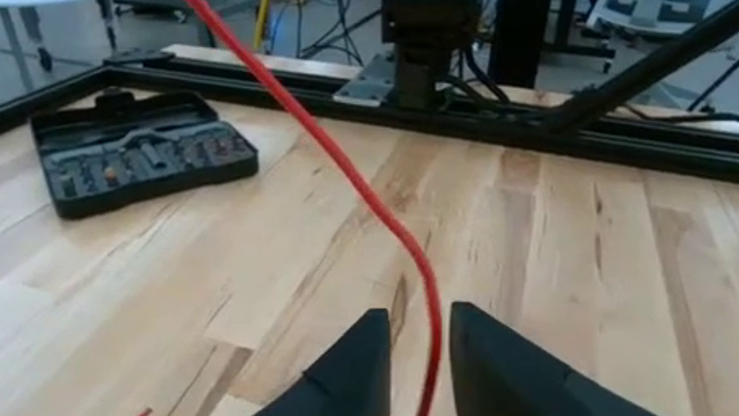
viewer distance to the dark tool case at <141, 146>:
44.8 centimetres
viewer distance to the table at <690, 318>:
31.3 centimetres
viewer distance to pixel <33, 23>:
304.2 centimetres
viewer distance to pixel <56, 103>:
55.4 centimetres
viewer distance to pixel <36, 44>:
298.5 centimetres
